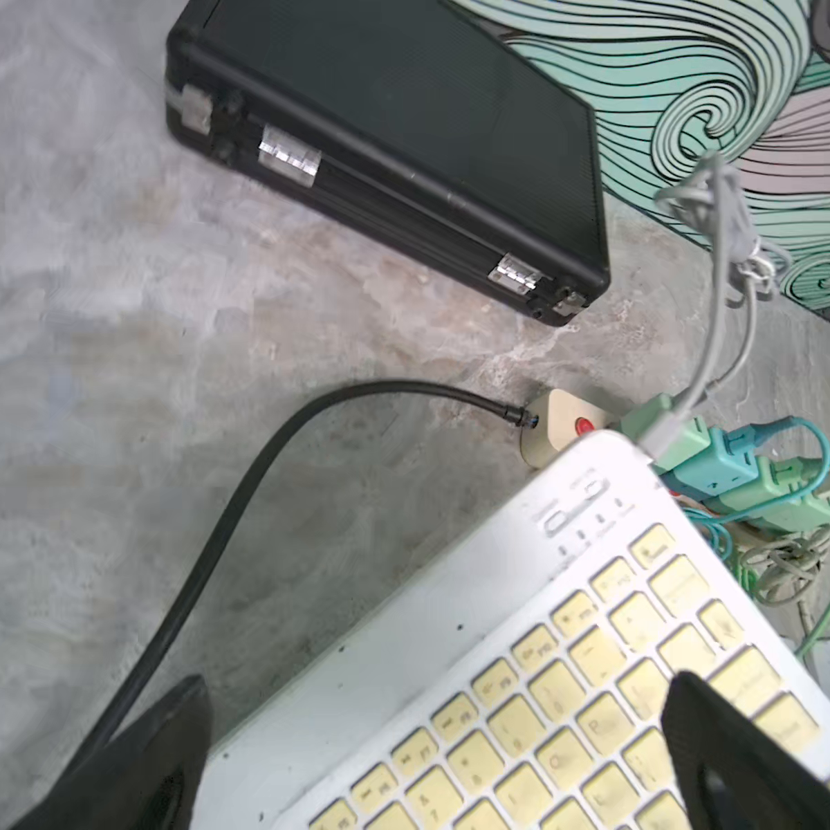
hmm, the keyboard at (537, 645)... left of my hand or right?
right
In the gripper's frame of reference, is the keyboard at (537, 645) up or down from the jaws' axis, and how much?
0.036 m down
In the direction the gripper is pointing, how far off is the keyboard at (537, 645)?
0.039 m
